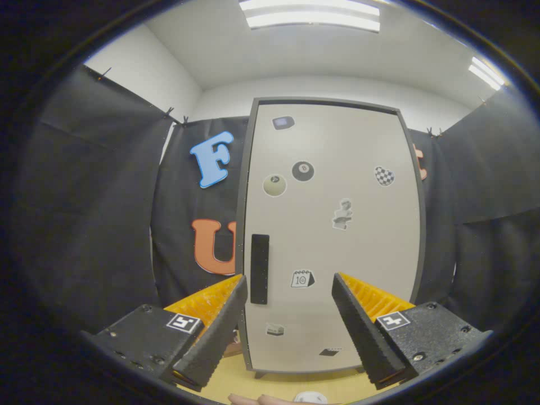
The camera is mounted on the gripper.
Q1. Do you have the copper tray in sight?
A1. No

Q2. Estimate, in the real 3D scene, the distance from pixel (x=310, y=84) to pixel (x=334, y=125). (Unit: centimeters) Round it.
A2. 153 centimeters

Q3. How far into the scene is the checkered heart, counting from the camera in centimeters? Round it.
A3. 34 centimeters

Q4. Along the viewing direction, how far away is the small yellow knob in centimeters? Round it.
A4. Not found

